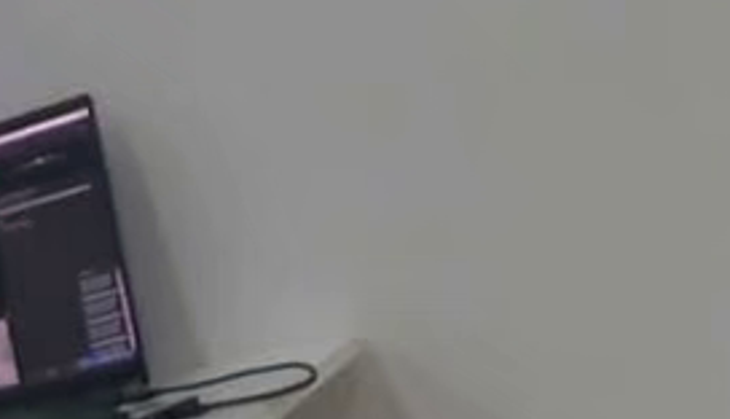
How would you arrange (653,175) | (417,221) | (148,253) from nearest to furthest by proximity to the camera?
(653,175) → (417,221) → (148,253)

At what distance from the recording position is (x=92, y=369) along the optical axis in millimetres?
795

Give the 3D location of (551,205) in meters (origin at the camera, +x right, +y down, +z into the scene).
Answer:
(0.155, -0.004, 0.723)

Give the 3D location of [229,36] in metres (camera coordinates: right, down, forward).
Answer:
(-0.111, -0.147, 0.802)

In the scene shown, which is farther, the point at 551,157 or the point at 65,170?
the point at 65,170

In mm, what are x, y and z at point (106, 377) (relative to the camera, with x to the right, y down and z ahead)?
(-211, 141, 790)

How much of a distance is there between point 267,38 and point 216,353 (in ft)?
0.920

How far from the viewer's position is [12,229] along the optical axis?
0.835 meters

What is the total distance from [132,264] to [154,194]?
0.219ft

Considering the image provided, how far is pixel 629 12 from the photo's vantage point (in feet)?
2.265

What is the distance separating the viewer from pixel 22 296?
82.6 cm

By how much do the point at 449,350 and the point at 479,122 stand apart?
0.643 feet

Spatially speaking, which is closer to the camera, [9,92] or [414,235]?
[414,235]

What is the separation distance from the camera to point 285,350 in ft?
2.643

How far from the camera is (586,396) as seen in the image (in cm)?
72.5

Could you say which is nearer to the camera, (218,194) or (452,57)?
(452,57)

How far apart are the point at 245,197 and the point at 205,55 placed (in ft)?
0.415

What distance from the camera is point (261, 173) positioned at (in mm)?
802

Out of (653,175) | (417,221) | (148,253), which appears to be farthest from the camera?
(148,253)

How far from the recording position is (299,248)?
2.611 ft

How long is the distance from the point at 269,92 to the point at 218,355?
0.782ft

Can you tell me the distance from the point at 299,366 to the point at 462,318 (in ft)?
0.546

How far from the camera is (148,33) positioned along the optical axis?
2.710ft
